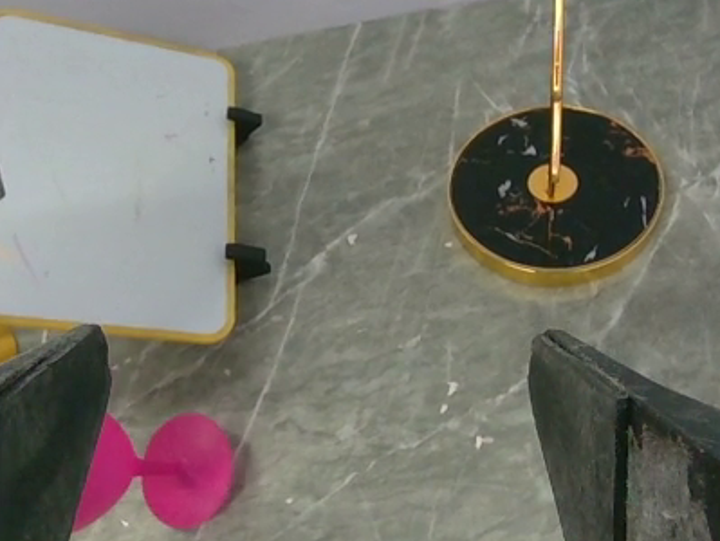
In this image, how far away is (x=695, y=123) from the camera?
0.554 m

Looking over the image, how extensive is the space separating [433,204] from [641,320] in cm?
17.7

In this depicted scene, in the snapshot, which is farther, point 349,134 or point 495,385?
point 349,134

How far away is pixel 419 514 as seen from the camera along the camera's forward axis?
446 millimetres

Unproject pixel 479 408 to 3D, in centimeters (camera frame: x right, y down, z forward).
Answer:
(7.9, 9.1, 47.3)

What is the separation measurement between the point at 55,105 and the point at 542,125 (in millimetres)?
387

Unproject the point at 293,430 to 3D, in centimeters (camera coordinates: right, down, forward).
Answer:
(-4.6, 11.0, 49.0)

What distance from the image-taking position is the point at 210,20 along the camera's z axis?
0.687 metres

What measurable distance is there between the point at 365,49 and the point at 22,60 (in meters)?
0.301

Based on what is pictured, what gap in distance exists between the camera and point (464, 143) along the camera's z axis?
0.588m

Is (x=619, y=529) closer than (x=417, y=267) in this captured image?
Yes

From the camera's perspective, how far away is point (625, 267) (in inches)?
19.83

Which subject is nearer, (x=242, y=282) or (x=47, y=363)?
(x=47, y=363)

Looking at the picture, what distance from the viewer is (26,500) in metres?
0.111

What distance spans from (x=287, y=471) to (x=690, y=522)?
41.6 cm

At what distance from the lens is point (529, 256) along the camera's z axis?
19.69 inches

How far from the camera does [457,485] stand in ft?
1.479

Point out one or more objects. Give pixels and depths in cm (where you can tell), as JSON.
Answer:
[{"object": "rack", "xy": [556, 190]}, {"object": "whiteboard", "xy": [98, 172], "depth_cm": 53.8}]
